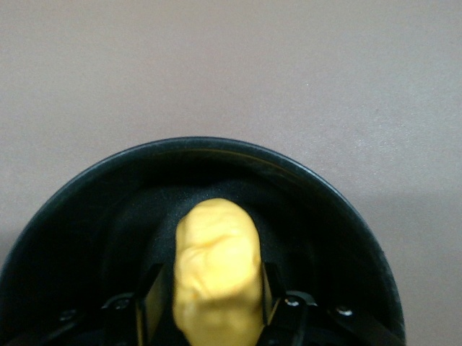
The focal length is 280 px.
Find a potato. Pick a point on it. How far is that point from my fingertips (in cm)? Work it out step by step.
Where the fingertips would meet: at (214, 275), depth ~ 16.4 cm
Potato: at (217, 252), depth ~ 13.7 cm
Ahead = object depth - fingertip depth = 13.7 - 16.4 = -2.7 cm
Right of the fingertips ~ 0.3 cm
Down from the fingertips ~ -2.1 cm
Distance = sqrt(ahead**2 + right**2 + down**2) = sqrt((-2.7)**2 + 0.3**2 + (-2.1)**2) = 3.4 cm
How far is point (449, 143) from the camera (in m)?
0.206
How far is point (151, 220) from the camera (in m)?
0.196
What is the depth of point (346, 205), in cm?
11.7
